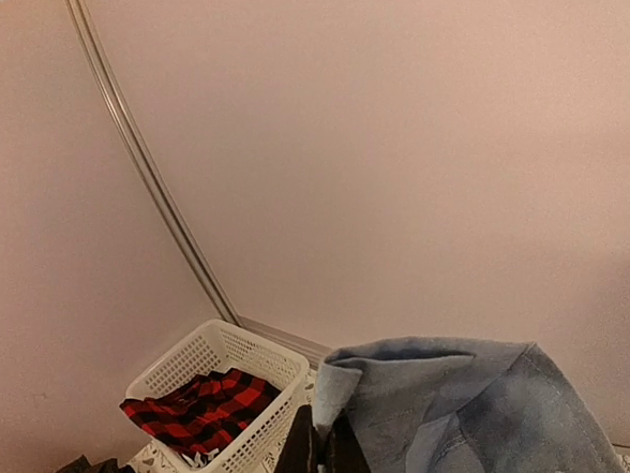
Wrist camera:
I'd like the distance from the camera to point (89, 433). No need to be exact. 0.58 m
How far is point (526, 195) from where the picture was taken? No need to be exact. 0.26 m
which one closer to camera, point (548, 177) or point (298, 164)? point (548, 177)
